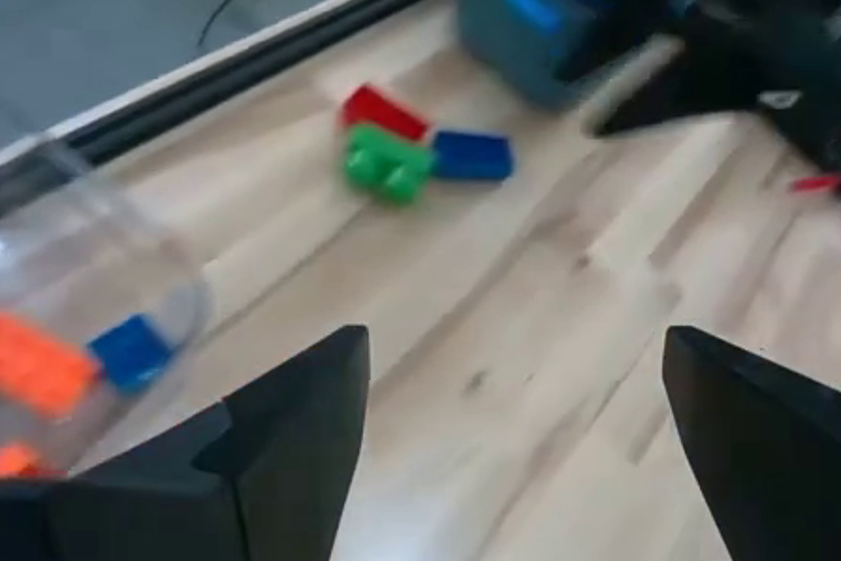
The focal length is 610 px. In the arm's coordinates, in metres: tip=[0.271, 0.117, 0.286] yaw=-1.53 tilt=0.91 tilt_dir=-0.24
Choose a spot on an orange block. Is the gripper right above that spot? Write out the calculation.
Orange block: at (4, 352)
Going straight down, the gripper lands at: (309, 511)
Error right in the picture ≈ -0.169 m
Error up in the picture ≈ 0.068 m
Picture right, in the arm's axes = (cos(yaw), sin(yaw)) = (cos(-1.53), sin(-1.53)) = (0.041, -0.999)
Picture up, in the arm's axes = (-sin(yaw), cos(yaw)) = (0.999, 0.041)
Move = error right · picture right + error up · picture up = -0.169 · (0.041, -0.999) + 0.068 · (0.999, 0.041) = (0.061, 0.172) m
New position = tip + move = (0.271, 0.117) + (0.061, 0.172) = (0.332, 0.289) m
Length of the move = √(0.061² + 0.172²) = 0.182 m
Lined up (within 0.02 m)? 0.182 ≥ 0.02, so no
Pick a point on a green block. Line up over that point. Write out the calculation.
Green block: at (390, 164)
Going straight down, the gripper lands at: (309, 511)
Error right in the picture ≈ 0.027 m
Error up in the picture ≈ 0.235 m
Picture right, in the arm's axes = (cos(yaw), sin(yaw)) = (cos(-1.53), sin(-1.53)) = (0.041, -0.999)
Picture up, in the arm's axes = (-sin(yaw), cos(yaw)) = (0.999, 0.041)
Move = error right · picture right + error up · picture up = 0.027 · (0.041, -0.999) + 0.235 · (0.999, 0.041) = (0.236, -0.017) m
New position = tip + move = (0.271, 0.117) + (0.236, -0.017) = (0.507, 0.100) m
Length of the move = √(0.236² + (-0.017)²) = 0.237 m
Lined up to begin with (within 0.02 m)? 0.237 ≥ 0.02, so no
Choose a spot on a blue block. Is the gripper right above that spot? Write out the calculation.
Blue block: at (473, 159)
Going straight down, the gripper lands at: (309, 511)
Error right in the picture ≈ 0.094 m
Error up in the picture ≈ 0.261 m
Picture right, in the arm's axes = (cos(yaw), sin(yaw)) = (cos(-1.53), sin(-1.53)) = (0.041, -0.999)
Picture up, in the arm's axes = (-sin(yaw), cos(yaw)) = (0.999, 0.041)
Move = error right · picture right + error up · picture up = 0.094 · (0.041, -0.999) + 0.261 · (0.999, 0.041) = (0.265, -0.083) m
New position = tip + move = (0.271, 0.117) + (0.265, -0.083) = (0.536, 0.034) m
Length of the move = √(0.265² + (-0.083)²) = 0.278 m
Lined up (within 0.02 m)? 0.278 ≥ 0.02, so no
